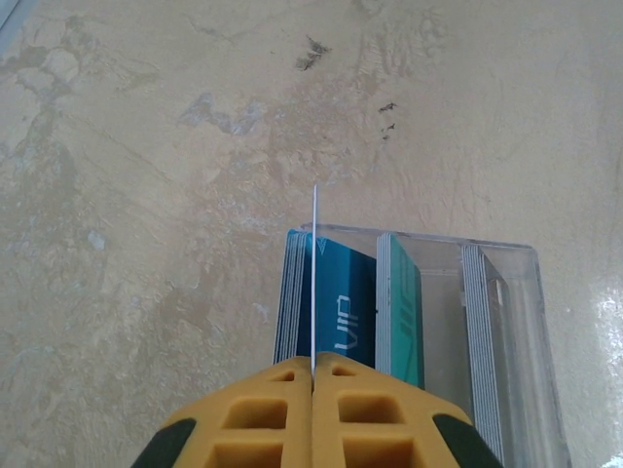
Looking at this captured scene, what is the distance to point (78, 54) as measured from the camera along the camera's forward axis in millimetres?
313

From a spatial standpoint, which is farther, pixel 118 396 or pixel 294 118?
pixel 294 118

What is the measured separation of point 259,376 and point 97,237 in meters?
0.20

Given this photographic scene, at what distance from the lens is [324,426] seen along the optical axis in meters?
0.06

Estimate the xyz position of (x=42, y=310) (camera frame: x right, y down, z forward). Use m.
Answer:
(-0.158, 0.047, 0.224)

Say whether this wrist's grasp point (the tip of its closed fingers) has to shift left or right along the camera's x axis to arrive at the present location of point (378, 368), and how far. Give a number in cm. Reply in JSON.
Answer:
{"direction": "right", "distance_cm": 2.3}

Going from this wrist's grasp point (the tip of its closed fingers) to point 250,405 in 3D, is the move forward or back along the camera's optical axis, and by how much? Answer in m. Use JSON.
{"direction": "back", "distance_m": 0.022}

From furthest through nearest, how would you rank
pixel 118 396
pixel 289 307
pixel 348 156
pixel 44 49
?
pixel 44 49 → pixel 348 156 → pixel 118 396 → pixel 289 307

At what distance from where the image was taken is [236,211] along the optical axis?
23.6 centimetres

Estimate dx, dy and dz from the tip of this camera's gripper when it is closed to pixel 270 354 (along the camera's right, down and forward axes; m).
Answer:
(-0.021, 0.030, 0.106)

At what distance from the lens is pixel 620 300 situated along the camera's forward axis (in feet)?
0.63

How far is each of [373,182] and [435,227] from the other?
0.05 meters

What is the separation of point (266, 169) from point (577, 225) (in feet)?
0.61

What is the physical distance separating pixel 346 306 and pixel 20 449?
18.9 cm

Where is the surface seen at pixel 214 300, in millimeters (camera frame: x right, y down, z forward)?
(-53, 39, 215)

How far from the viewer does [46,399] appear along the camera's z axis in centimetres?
20.3

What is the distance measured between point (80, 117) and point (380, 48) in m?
0.23

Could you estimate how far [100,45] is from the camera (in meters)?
0.32

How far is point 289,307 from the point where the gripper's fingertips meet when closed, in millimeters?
43

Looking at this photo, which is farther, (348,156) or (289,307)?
(348,156)

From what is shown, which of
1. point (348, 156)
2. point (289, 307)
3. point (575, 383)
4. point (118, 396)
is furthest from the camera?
point (348, 156)

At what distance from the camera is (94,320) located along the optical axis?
0.715 ft

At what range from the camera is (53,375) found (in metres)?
0.21

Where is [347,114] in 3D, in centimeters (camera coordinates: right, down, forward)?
(2.7, -7.9, 25.7)

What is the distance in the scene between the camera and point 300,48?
28.7cm

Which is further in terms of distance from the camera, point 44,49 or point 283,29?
point 44,49

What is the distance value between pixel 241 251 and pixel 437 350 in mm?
121
